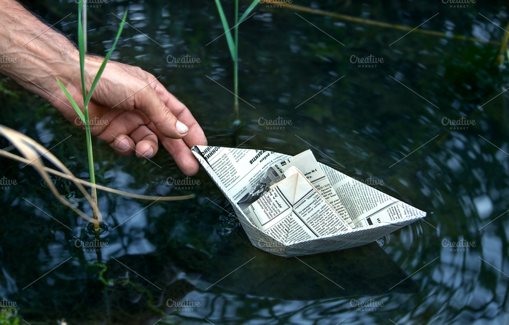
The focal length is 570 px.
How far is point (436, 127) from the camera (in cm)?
72.1
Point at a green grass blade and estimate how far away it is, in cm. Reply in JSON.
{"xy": [105, 61], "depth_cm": 51.2}
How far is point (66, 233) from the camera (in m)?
0.590
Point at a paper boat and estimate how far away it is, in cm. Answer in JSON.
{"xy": [352, 202], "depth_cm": 62.2}
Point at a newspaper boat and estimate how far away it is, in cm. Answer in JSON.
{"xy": [302, 200], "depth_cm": 59.3}
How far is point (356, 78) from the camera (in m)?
0.777
